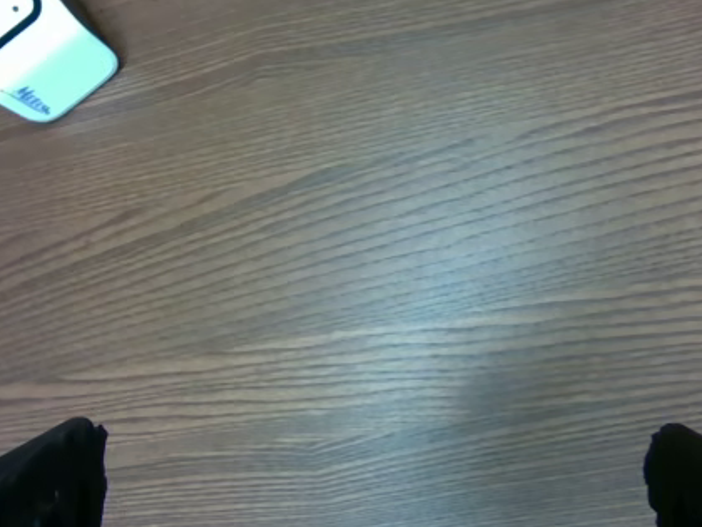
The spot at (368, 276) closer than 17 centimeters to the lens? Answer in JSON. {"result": false}
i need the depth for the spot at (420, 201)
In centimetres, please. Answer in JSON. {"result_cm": 38.3}
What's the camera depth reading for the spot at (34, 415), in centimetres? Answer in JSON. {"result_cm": 43.8}
